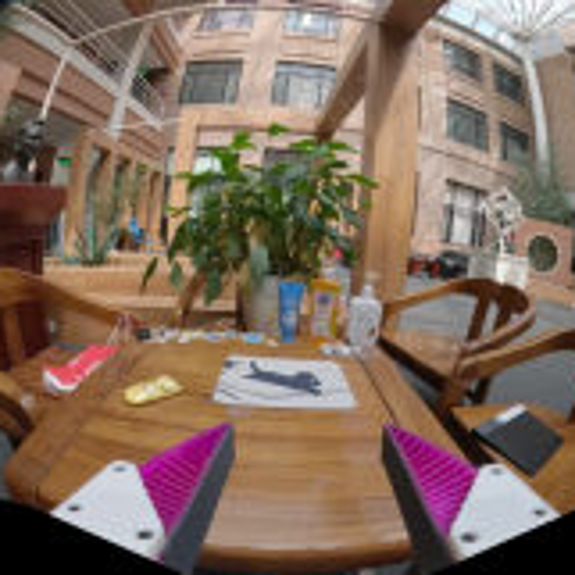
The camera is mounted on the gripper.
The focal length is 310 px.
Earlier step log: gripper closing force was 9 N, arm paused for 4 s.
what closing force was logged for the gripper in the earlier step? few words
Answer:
9 N
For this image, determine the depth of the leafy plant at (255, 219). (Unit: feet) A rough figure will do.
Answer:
4
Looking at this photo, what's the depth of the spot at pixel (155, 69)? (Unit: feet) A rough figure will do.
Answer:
19
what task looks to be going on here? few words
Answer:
Probably picking up or tidying tabletop items
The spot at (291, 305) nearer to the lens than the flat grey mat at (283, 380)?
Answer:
No
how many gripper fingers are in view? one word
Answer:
Two
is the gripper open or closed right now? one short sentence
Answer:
The gripper is open.
